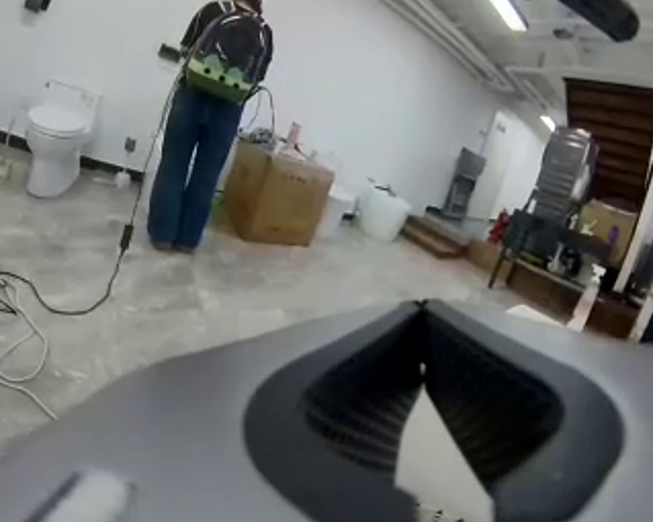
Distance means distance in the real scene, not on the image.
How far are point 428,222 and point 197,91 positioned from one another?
10.826ft

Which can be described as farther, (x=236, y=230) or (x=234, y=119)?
(x=236, y=230)

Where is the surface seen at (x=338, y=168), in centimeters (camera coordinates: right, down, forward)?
(9.7, -90.2, 302.7)

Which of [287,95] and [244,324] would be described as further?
[287,95]

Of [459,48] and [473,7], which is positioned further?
[459,48]

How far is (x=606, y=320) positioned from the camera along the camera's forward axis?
224.1cm

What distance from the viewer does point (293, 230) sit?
243.9 centimetres

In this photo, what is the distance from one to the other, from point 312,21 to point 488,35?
7.322 feet

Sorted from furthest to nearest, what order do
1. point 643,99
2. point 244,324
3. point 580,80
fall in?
point 580,80 → point 643,99 → point 244,324

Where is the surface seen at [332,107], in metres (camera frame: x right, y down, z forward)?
(-0.002, -1.498, 2.852)

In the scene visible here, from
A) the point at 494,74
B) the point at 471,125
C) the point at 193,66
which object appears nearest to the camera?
the point at 193,66

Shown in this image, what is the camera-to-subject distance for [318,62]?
253.6 centimetres

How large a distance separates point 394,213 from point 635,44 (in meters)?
3.147

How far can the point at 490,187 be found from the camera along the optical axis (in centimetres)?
484.9

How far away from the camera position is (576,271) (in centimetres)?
271.3

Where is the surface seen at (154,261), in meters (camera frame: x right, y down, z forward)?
(-0.904, 0.040, 1.681)

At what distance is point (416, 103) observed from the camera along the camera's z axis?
3264mm

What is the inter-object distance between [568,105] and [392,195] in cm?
277.0

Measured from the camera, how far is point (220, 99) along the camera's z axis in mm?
1448

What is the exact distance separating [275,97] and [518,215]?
2.582 meters

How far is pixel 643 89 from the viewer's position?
187.4 centimetres

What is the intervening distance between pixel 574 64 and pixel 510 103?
2.058 m

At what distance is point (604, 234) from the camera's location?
218.4 centimetres
